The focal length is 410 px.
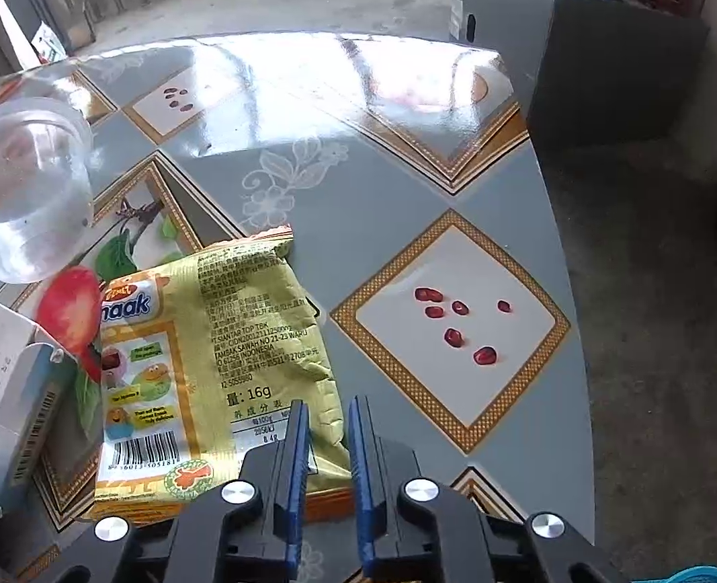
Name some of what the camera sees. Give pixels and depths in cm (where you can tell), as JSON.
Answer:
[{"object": "yellow-green foil snack packet", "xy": [222, 359], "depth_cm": 12.9}, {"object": "concrete floor", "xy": [684, 378]}, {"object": "open white-and-blue cardboard carton", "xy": [6, 392], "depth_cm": 10.1}]

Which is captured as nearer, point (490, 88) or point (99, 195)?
point (99, 195)

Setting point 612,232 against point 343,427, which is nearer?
point 343,427

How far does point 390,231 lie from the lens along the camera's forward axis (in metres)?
0.164

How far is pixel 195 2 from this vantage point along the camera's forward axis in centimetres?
147.3

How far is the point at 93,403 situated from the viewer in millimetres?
132

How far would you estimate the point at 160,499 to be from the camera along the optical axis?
9.8cm

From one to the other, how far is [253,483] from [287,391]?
0.049m

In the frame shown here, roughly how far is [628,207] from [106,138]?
3.131 ft

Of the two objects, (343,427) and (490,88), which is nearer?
(343,427)

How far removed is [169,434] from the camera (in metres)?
0.116

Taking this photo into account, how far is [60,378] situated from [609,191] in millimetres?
993

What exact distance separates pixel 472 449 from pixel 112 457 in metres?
0.117

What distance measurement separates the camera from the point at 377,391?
0.134 metres

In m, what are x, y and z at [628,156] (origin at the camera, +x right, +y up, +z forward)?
(0.697, 0.351, 0.857)

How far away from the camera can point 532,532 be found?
62 millimetres

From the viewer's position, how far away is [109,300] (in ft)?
0.443

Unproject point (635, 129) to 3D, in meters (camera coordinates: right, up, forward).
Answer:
(0.719, 0.422, 0.833)
